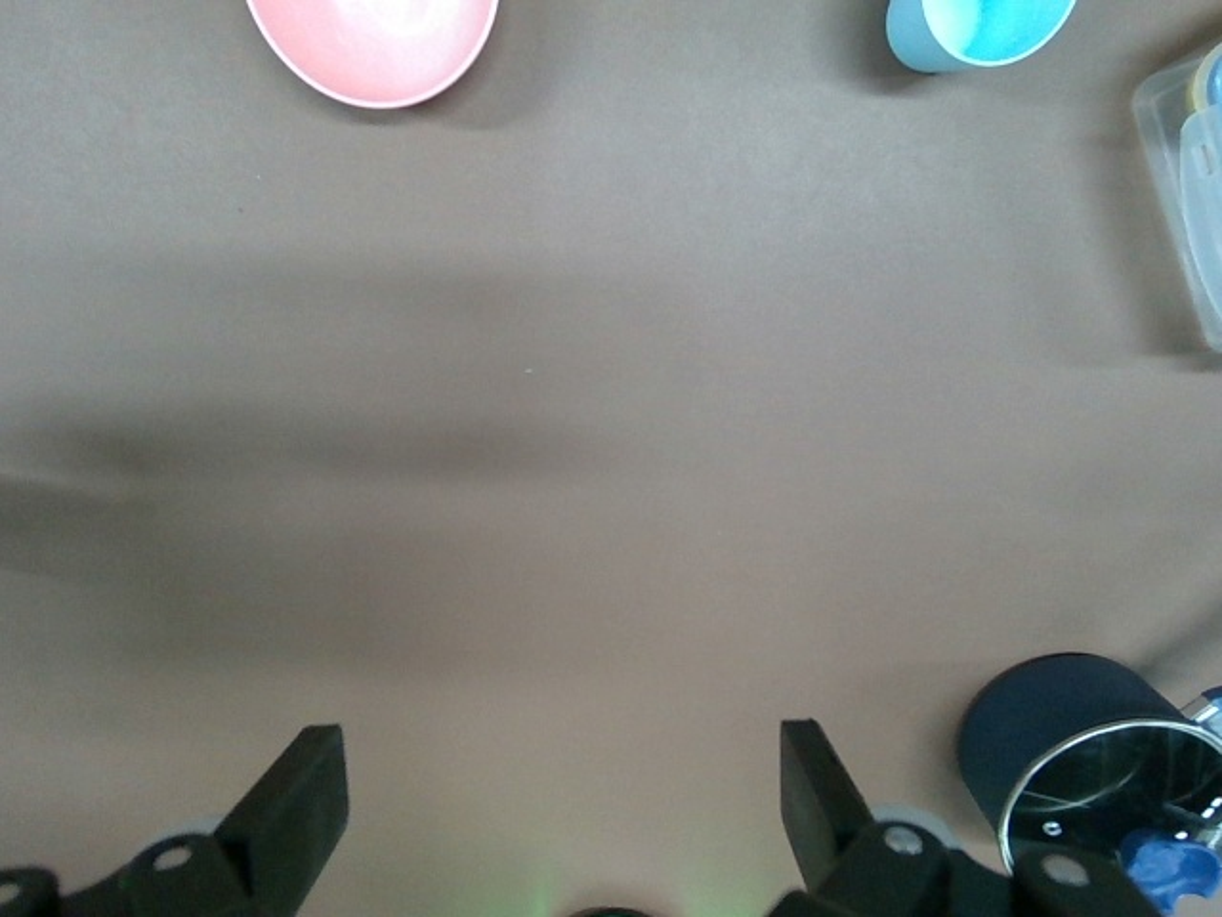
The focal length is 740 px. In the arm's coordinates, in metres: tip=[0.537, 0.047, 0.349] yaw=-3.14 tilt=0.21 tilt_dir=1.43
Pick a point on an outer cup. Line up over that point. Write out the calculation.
Outer cup: pixel (990, 39)
Spot straight below the gripper: (609, 385)
Error right in the image ≈ 0.216 m
Error up in the image ≈ 0.202 m
Image right, in the arm's axes = (cos(yaw), sin(yaw)) = (cos(-3.14), sin(-3.14)) = (-1.000, -0.002)
Image up, in the arm's axes = (-sin(yaw), cos(yaw)) = (0.002, -1.000)
Move = error right × image right + error up × image up = 0.216 × (-1.000, -0.002) + 0.202 × (0.002, -1.000) = (-0.216, -0.202) m
Target = tip + move = (0.537, 0.047) + (-0.216, -0.202) = (0.321, -0.155) m
Distance to move = √((-0.216)² + (-0.202)²) = 0.296 m
Lined up before moving (within 0.02 m)? 0.296 ≥ 0.02, so no
